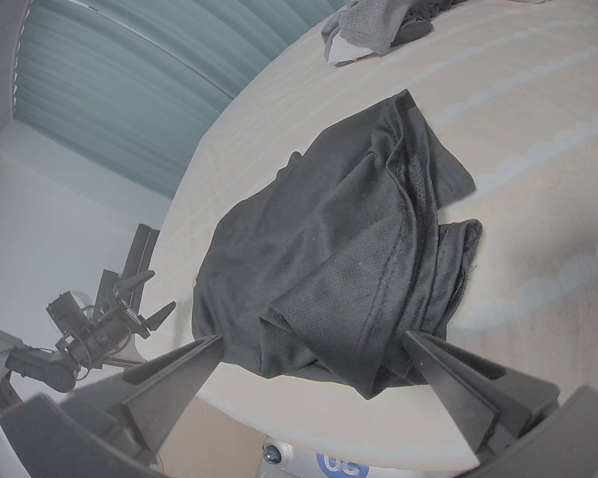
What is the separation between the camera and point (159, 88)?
114.5 cm

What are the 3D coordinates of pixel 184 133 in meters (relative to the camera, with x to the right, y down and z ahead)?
(-1.074, -0.982, 1.555)

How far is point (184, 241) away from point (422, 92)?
57.3cm

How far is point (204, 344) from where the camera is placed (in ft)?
0.251

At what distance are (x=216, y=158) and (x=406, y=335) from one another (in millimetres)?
678

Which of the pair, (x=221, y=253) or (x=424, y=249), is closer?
(x=424, y=249)

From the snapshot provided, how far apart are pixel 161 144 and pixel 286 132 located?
201.9cm

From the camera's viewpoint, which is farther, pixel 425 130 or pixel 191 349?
pixel 425 130

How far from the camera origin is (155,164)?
1.802m

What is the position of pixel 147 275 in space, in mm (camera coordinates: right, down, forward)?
(-267, 63, 295)

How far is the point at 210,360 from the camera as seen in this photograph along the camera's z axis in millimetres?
78

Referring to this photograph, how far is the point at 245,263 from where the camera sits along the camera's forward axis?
209 mm

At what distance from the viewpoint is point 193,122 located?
4.845ft

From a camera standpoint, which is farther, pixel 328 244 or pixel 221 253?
pixel 221 253

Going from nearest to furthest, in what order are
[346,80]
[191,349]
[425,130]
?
[191,349] < [425,130] < [346,80]

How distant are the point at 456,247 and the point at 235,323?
0.184m

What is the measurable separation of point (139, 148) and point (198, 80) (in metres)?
0.995

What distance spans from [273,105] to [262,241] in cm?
40.0

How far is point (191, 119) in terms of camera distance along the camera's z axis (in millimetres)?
1449

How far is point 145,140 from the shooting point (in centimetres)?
152.5

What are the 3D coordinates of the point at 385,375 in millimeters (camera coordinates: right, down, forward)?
(45, 73, 86)

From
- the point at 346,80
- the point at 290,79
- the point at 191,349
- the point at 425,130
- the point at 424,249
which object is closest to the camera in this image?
the point at 191,349

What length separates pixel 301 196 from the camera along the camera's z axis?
0.613 feet
